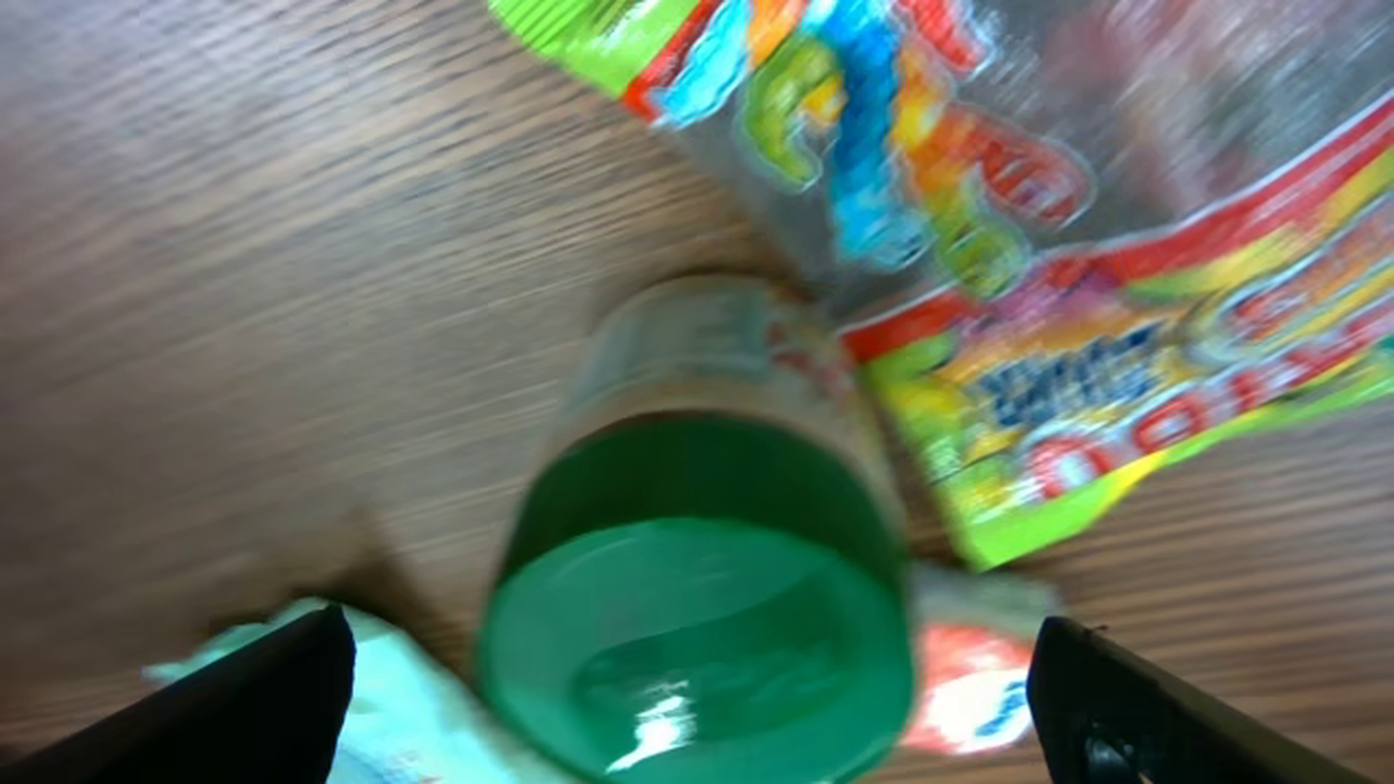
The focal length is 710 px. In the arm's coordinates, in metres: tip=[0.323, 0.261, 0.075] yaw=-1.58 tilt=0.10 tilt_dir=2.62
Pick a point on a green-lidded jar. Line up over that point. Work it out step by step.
Green-lidded jar: at (693, 643)
Spot straight below the gripper: (691, 621)
Gap right in the image ≈ 0.001 m
Gap up in the image ≈ -0.004 m
Image right, in the arm's axes = (cos(yaw), sin(yaw)) = (cos(-1.58), sin(-1.58)) = (-0.009, -1.000)
Image up, in the arm's axes = (-sin(yaw), cos(yaw)) = (1.000, -0.009)
Move = gap right × image right + gap up × image up = 0.001 × (-0.009, -1.000) + (-0.004) × (1.000, -0.009) = (-0.004, -0.001) m
Goal = tip + move = (0.323, 0.261) + (-0.004, -0.001) = (0.319, 0.260) m
Distance to move = √((-0.004)² + (-0.001)²) = 0.004 m
Lined up before moving (within 0.02 m)? 0.004 < 0.02, so yes
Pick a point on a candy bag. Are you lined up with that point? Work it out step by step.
Candy bag: at (1061, 184)
Spot straight below the gripper: (691, 621)
Gap right in the image ≈ 0.059 m
Gap up in the image ≈ 0.050 m
Image right, in the arm's axes = (cos(yaw), sin(yaw)) = (cos(-1.58), sin(-1.58)) = (-0.009, -1.000)
Image up, in the arm's axes = (-sin(yaw), cos(yaw)) = (1.000, -0.009)
Move = gap right × image right + gap up × image up = 0.059 × (-0.009, -1.000) + 0.050 × (1.000, -0.009) = (0.049, -0.059) m
Goal = tip + move = (0.323, 0.261) + (0.049, -0.059) = (0.372, 0.202) m
Distance to move = √(0.049² + (-0.059)²) = 0.077 m
Lined up (within 0.02 m)? 0.077 ≥ 0.02, so no
